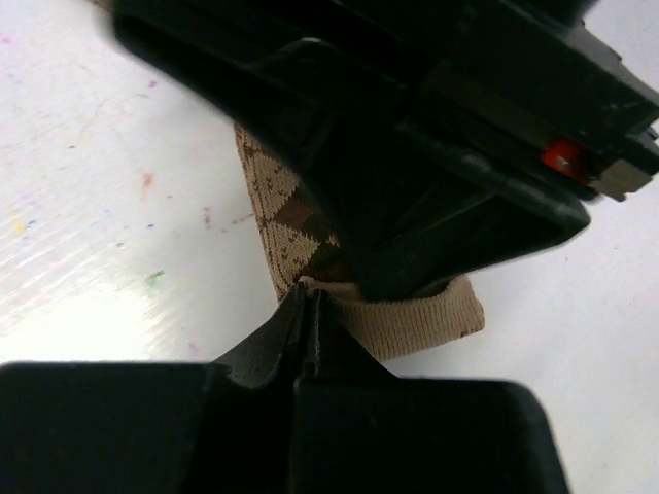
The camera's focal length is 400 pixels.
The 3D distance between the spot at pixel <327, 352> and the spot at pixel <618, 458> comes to 0.183 m.
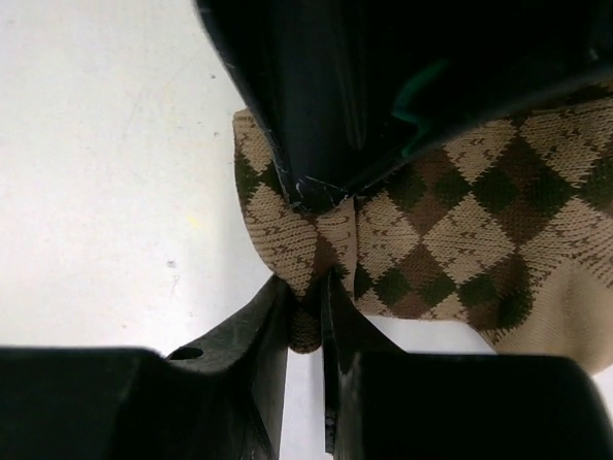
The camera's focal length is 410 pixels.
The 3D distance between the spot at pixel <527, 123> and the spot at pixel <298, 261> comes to 0.082 m.
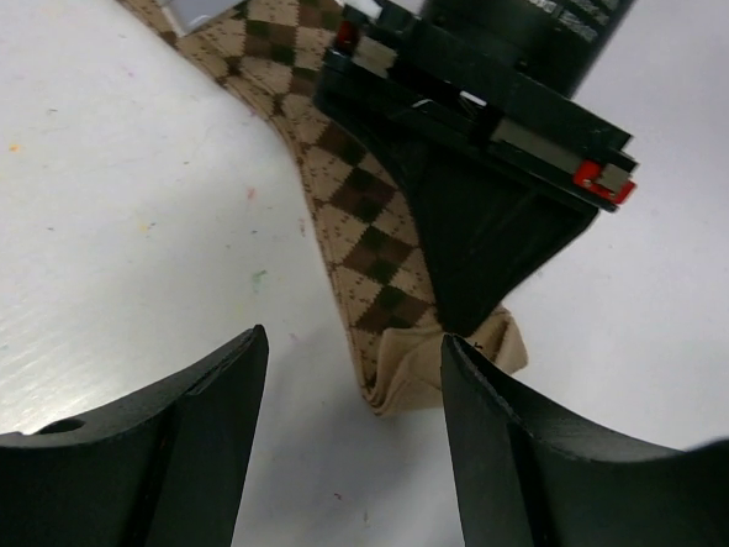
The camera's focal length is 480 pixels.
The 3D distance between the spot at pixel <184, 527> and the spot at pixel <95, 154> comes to 0.171 m.
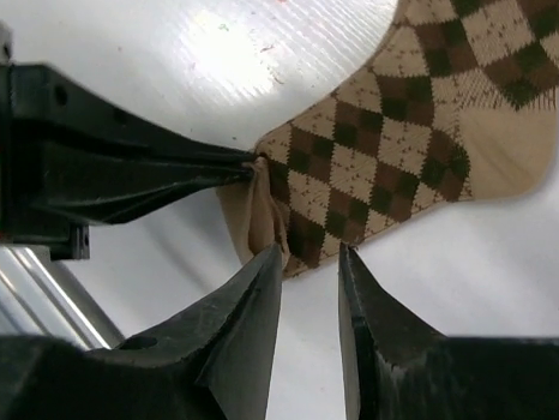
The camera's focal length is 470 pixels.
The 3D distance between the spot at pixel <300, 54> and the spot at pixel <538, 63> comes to 0.120 m.
